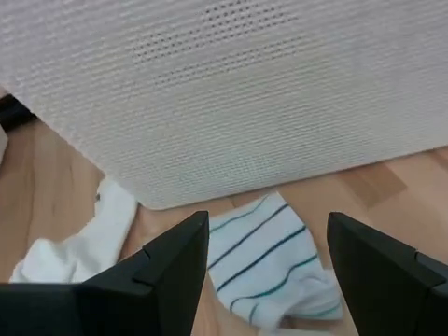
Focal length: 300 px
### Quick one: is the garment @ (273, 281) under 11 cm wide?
yes

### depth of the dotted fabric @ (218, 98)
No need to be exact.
About 7 in from the camera.

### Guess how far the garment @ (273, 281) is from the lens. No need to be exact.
The camera is 8 in from the garment @ (273, 281).

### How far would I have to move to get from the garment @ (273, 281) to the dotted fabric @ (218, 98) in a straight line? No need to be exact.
About 5 in.

